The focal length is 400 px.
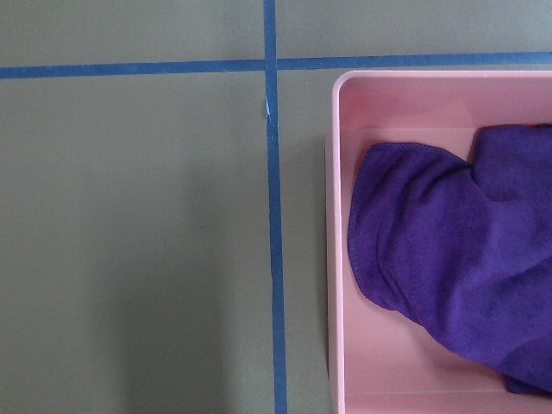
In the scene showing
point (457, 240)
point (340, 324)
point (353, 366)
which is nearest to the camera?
point (340, 324)

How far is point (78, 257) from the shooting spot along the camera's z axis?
33.4 centimetres

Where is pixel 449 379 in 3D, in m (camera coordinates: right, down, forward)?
(0.143, 0.144, 0.330)

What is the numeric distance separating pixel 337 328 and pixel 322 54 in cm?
23.0

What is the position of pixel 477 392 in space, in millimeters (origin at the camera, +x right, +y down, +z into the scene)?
(166, 154, 329)

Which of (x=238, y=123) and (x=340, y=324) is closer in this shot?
(x=340, y=324)

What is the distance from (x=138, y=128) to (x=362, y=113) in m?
0.19

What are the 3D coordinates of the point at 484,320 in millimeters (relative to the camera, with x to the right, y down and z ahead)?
(158, 88, 304)

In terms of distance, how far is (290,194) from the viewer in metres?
0.34

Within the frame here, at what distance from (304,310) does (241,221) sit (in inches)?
3.60

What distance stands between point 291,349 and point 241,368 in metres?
0.04

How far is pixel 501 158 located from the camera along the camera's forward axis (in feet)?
1.04

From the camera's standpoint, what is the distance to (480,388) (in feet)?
1.08

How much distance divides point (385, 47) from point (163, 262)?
0.871ft

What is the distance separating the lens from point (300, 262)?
336 mm

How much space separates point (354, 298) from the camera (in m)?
0.33

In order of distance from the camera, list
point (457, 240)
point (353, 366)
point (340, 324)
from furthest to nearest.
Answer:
point (353, 366), point (457, 240), point (340, 324)

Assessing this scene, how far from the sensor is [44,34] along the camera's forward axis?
34.4 centimetres

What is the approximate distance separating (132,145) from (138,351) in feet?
0.57

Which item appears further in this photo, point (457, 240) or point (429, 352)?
point (429, 352)

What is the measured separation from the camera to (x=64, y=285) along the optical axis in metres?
0.33

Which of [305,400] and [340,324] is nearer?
[340,324]

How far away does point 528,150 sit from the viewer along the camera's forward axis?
317mm
